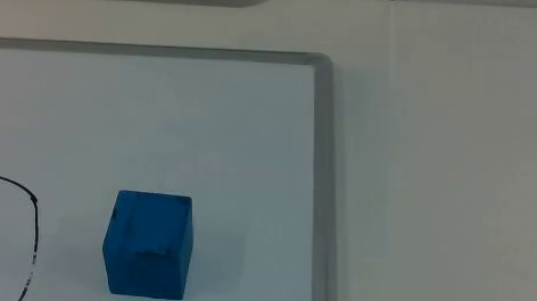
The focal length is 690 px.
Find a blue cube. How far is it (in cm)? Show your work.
Position in the image: (149, 244)
Opposite edges: (142, 297), (153, 193)
Span in pixels = √((153 − 142)² + (297 − 193)²) = 105 px
Real span ≈ 6.9 cm
Distance = focal length × real span ÷ span in pixels = 690 × 6.9 ÷ 105 = 45.3 cm
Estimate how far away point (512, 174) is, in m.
0.54
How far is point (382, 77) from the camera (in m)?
0.63
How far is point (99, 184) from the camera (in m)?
0.53
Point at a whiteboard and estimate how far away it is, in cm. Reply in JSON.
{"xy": [207, 101], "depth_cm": 59.5}
